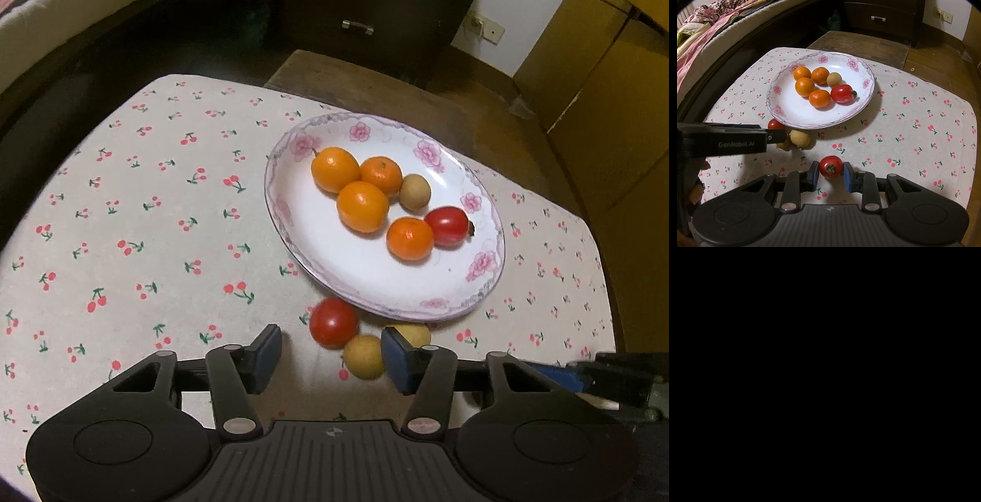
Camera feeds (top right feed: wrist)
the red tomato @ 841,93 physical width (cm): 3
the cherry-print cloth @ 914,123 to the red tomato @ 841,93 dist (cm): 13
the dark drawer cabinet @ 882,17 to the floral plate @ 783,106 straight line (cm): 88
